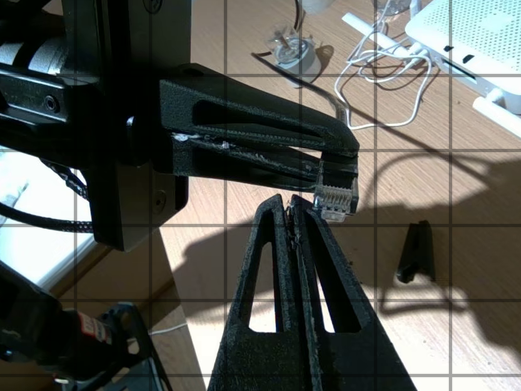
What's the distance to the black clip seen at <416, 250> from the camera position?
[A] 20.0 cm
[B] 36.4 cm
[B]
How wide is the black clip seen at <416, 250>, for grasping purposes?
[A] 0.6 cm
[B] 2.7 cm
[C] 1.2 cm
[B]
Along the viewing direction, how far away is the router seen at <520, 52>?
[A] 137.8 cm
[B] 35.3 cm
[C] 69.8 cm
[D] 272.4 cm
[B]
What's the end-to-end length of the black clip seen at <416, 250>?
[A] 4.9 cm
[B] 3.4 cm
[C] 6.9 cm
[A]
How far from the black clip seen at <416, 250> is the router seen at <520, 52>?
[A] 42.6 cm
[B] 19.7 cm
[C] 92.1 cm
[B]
